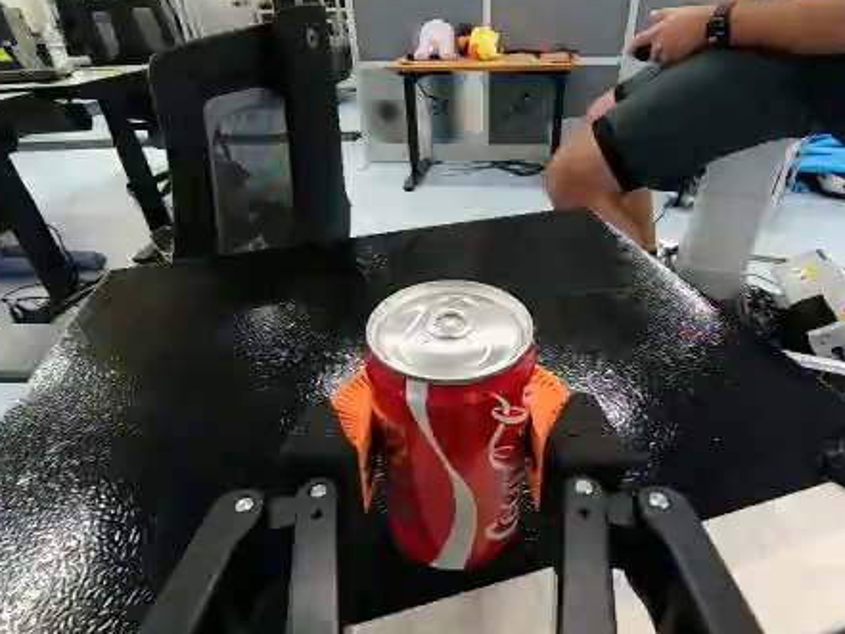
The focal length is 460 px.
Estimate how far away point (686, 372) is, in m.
0.274
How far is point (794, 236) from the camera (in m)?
2.219
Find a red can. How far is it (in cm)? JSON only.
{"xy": [453, 341], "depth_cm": 14.6}
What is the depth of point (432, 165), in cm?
326.2
